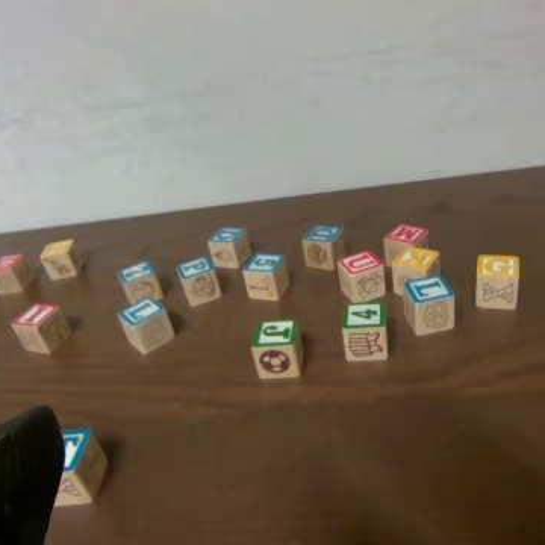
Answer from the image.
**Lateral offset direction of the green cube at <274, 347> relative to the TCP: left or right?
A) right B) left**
B

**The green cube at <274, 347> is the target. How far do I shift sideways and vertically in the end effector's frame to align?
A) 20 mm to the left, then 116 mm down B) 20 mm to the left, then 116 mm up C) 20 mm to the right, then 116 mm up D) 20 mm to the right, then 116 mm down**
A

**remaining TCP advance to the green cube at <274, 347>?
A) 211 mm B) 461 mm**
A

